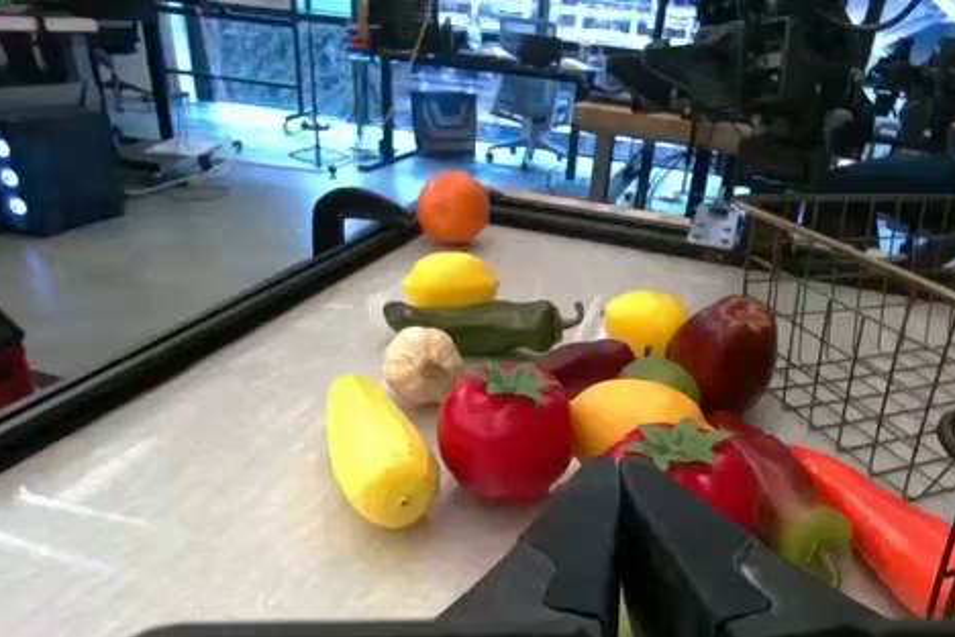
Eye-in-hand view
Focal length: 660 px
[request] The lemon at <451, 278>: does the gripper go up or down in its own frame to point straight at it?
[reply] down
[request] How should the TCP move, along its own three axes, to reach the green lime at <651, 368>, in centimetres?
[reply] right by 5 centimetres, down by 7 centimetres, forward by 27 centimetres
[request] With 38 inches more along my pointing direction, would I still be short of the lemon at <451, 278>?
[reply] no
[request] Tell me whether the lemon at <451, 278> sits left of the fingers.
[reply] yes
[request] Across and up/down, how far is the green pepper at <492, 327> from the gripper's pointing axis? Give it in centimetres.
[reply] left by 5 centimetres, down by 7 centimetres
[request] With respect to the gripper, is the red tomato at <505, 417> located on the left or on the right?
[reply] left
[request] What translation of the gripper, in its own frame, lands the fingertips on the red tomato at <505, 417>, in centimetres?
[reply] left by 3 centimetres, down by 7 centimetres, forward by 18 centimetres
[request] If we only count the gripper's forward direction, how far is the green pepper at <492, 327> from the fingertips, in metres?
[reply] 0.34 metres
